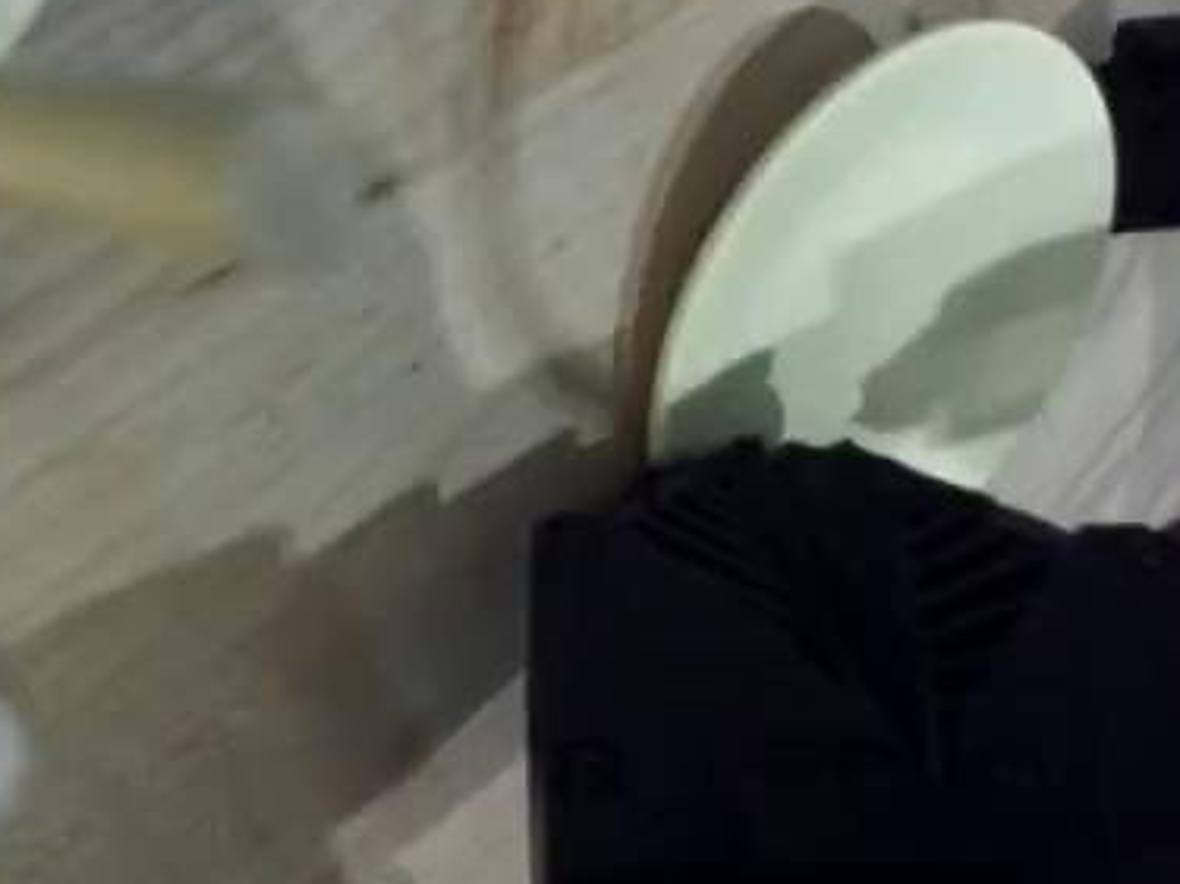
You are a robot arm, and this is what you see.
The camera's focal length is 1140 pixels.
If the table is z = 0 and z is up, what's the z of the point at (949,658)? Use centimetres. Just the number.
7.3

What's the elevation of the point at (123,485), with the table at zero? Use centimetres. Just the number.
0.0

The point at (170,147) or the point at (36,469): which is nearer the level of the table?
point at (36,469)

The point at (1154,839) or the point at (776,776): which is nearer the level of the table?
point at (776,776)

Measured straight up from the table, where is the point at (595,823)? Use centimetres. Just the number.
6.1

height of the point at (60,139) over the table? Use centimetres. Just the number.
5.5

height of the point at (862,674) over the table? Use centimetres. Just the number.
6.8

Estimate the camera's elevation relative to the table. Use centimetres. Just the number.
11.0

